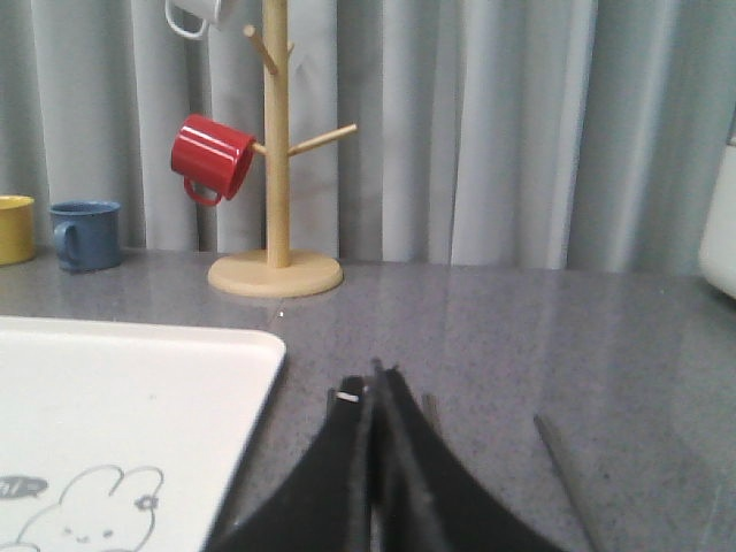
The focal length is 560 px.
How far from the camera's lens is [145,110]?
682 mm

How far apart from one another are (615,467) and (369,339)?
0.220 metres

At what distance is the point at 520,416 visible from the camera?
1.247 feet

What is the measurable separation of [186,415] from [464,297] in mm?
335

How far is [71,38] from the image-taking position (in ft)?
2.204

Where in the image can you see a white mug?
(193,15)

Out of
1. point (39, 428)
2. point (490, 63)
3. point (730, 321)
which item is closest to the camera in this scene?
point (39, 428)

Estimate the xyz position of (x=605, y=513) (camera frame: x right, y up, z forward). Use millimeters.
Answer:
(124, -129, 294)

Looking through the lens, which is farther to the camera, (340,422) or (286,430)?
(286,430)

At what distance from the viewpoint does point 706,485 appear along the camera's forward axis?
318 mm

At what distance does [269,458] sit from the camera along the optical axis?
32.6cm

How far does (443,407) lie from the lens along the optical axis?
386mm

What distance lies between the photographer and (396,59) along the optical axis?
2.156 feet

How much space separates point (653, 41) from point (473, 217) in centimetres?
27.7

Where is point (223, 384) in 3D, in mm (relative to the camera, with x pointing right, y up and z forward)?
(-99, -86, 400)

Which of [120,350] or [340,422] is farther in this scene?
[120,350]

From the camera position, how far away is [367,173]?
0.721m

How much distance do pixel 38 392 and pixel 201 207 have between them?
15.30 inches
